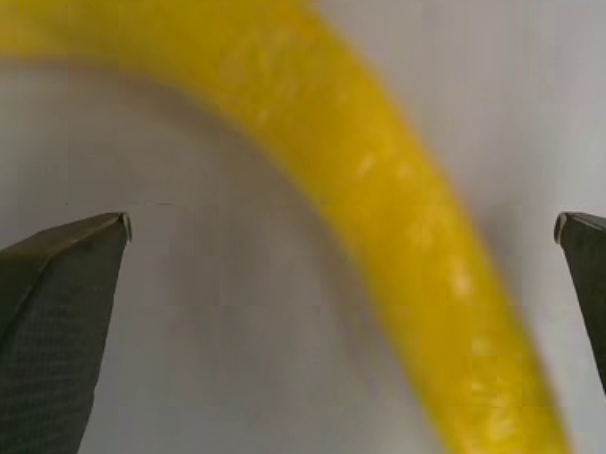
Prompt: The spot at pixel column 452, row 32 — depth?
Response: 0.135 metres.

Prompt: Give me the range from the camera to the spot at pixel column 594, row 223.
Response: 0.092 metres.

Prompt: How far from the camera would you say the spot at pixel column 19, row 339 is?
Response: 0.064 metres.

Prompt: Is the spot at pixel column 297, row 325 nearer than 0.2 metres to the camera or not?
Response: Yes.

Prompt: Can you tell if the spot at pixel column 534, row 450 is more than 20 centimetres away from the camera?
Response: No.

